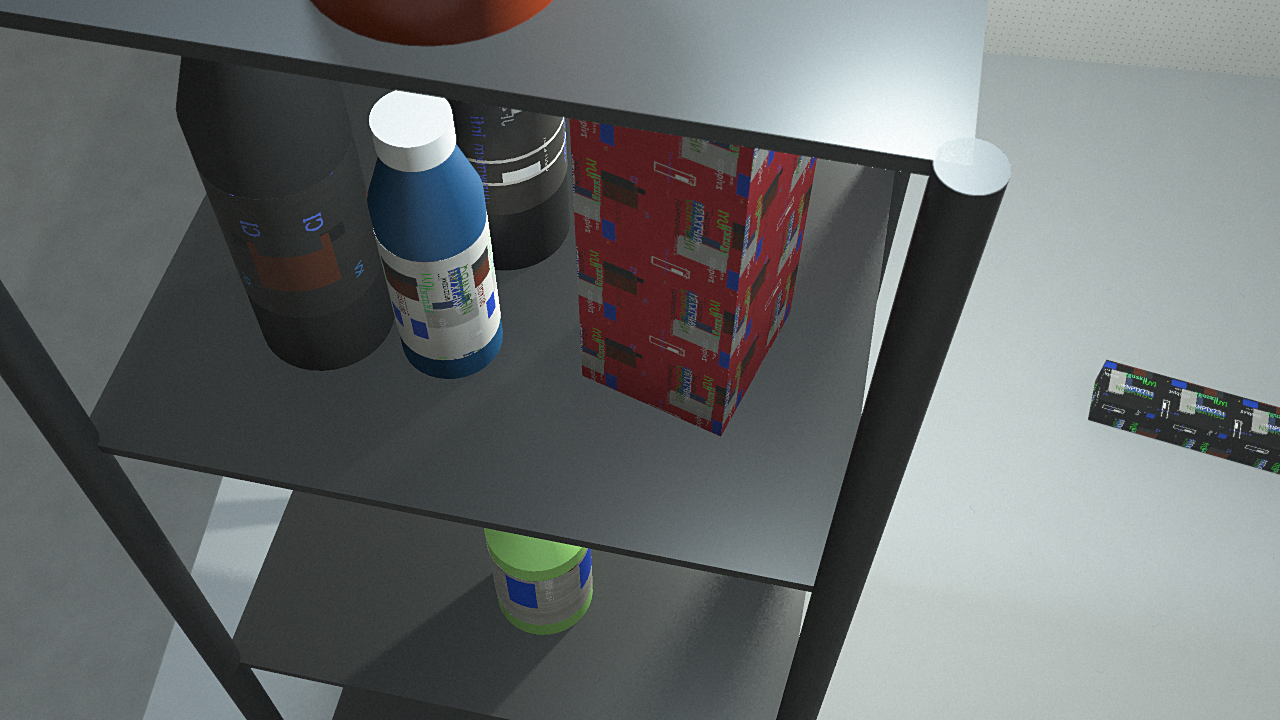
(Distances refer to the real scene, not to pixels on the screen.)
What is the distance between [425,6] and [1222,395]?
38.90 inches

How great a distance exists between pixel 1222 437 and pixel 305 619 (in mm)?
776

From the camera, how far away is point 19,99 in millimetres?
2471

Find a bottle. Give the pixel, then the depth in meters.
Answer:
(433, 238), 0.503 meters

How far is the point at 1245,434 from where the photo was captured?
111.8 centimetres

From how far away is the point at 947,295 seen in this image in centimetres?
34.9

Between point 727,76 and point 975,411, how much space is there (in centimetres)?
88.5

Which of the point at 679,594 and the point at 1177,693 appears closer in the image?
the point at 679,594

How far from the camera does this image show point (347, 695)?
1.015 m

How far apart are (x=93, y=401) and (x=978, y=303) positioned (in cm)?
147.1

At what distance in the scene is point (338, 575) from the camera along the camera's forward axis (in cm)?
80.1

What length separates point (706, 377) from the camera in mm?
536

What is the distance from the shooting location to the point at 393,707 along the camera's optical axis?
1010mm

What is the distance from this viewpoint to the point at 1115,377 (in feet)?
3.771

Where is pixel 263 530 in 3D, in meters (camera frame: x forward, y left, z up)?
(1.100, 0.313, -0.142)

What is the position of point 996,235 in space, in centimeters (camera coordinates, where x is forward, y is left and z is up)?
(128.4, -34.6, 12.1)

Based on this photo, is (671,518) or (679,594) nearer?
(671,518)
